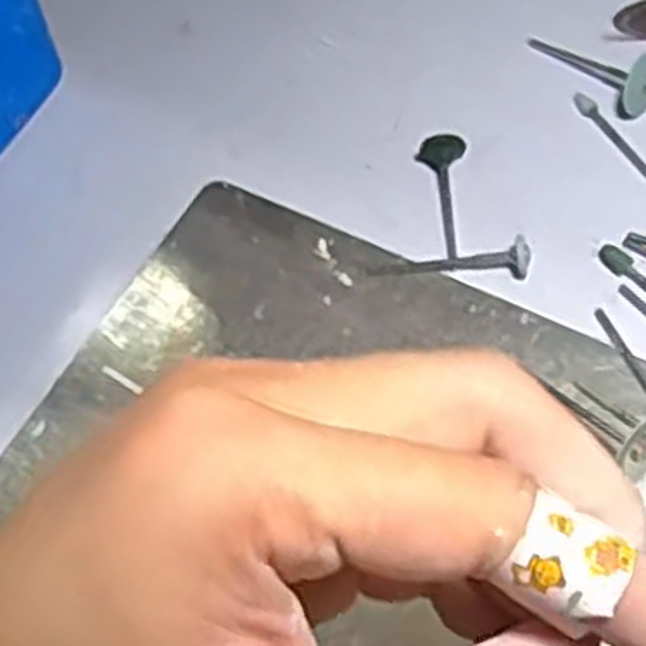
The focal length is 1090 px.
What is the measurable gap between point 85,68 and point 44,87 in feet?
0.050

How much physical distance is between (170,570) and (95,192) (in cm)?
21.5

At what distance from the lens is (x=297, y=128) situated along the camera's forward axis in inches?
13.79

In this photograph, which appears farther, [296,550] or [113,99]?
[113,99]

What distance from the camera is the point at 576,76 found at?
1.107 ft

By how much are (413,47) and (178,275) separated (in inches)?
4.30

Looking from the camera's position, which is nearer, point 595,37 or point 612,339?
point 612,339

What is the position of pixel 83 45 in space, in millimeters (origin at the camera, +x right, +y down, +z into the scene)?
(-81, -95, 377)

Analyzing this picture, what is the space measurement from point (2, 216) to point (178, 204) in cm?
5.7

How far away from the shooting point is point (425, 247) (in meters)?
0.320

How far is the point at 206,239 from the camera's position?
0.336 m

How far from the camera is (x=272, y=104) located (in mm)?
355

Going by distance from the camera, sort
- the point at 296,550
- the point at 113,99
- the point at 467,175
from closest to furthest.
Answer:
the point at 296,550 → the point at 467,175 → the point at 113,99

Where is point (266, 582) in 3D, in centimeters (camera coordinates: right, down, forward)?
(-0.8, 3.7, 16.1)

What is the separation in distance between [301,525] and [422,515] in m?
0.017

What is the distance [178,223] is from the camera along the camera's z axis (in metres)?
0.340

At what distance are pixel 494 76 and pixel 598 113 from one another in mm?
37

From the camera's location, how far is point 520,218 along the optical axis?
1.037ft

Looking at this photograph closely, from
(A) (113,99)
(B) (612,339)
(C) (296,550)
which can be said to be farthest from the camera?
(A) (113,99)

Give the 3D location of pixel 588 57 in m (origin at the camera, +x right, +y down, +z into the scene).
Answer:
(0.086, -0.086, 0.342)

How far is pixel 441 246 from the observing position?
0.319 meters

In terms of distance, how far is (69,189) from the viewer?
0.353 m

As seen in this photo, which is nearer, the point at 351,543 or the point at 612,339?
the point at 351,543
